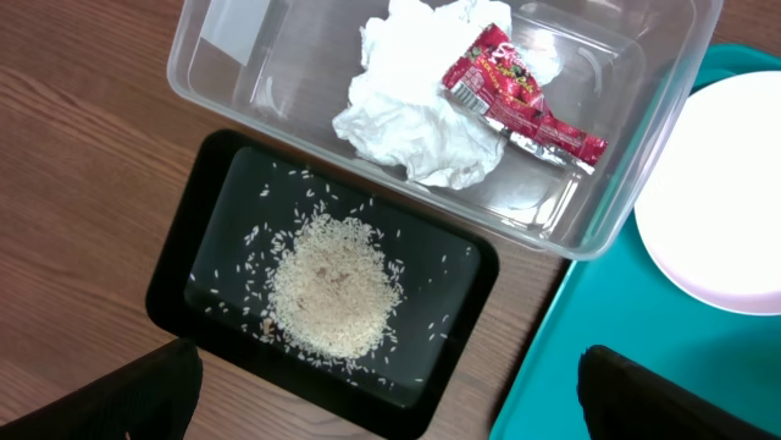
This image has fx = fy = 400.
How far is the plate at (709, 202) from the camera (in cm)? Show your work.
Physical span ≈ 17.3 cm
Opposite edges: (708, 87), (708, 303)
Apparent span = 303 - 87 = 216 px
Distance from the camera = focal length · physical span / apparent span = 400 · 17.3 / 216 = 32.0 cm
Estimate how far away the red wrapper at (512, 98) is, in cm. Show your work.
Physical span ≈ 12.5 cm
Opposite edges: (467, 53), (581, 167)
Apparent span = √((581 - 467)² + (167 - 53)²) = 161 px
Distance from the camera = focal length · physical span / apparent span = 400 · 12.5 / 161 = 31.1 cm
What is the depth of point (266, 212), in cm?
37.3
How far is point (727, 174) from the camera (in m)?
0.321
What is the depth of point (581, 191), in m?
0.337
